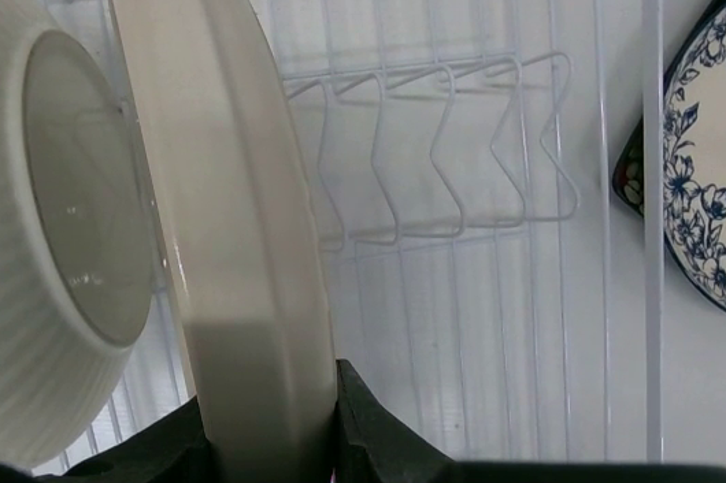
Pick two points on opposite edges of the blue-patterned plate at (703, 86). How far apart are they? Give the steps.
True size ≈ 15.3 cm
Opposite edges: (701, 29), (701, 290)
Apparent size = 290 - 29 = 261 px
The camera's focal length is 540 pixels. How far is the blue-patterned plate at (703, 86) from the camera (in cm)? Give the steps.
Distance from the camera = focal length · true size / apparent size = 540 · 15.3 / 261 = 31.7 cm
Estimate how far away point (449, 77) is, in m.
0.330
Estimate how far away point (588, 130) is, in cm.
34.7
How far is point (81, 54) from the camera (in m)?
0.214
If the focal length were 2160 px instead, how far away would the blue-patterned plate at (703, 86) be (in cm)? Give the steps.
Distance from the camera = focal length · true size / apparent size = 2160 · 15.3 / 261 = 126.6 cm
